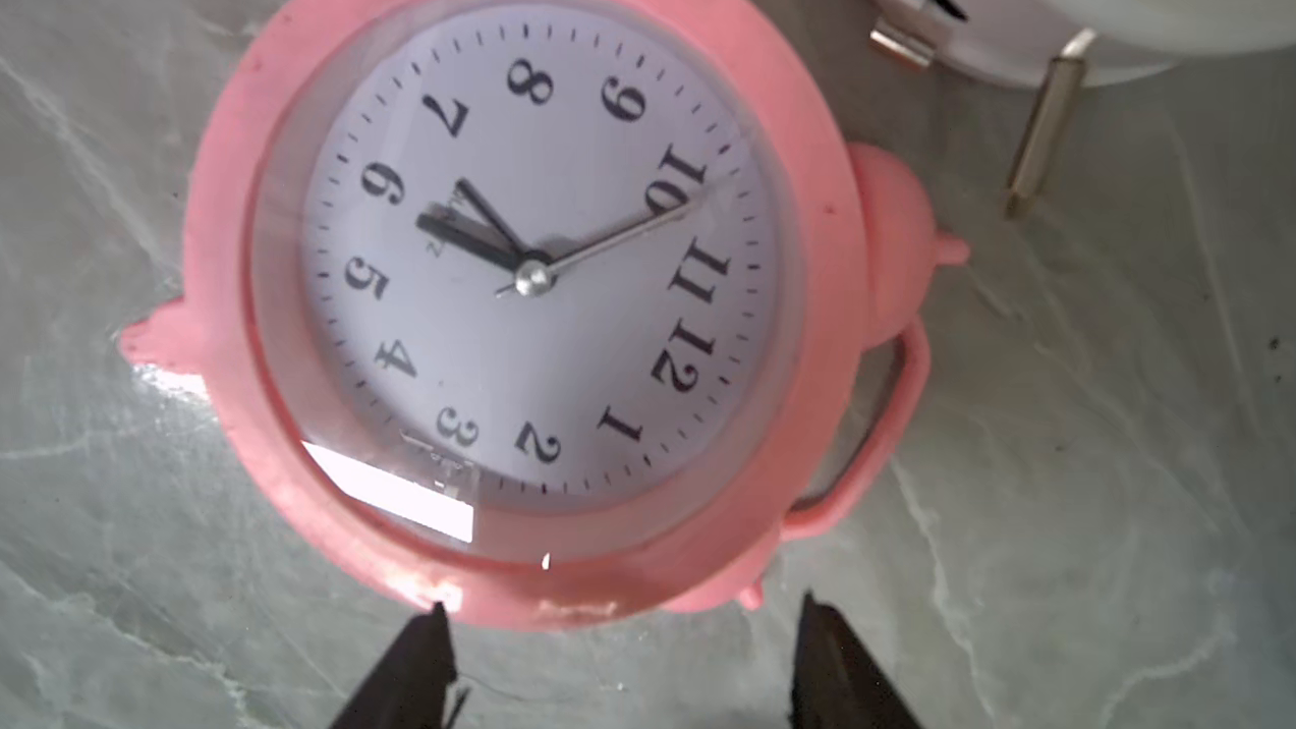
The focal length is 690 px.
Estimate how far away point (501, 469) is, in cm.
11.5
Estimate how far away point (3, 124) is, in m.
0.144
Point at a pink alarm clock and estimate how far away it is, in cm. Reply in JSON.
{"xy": [552, 259], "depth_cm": 11.1}
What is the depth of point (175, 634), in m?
0.161
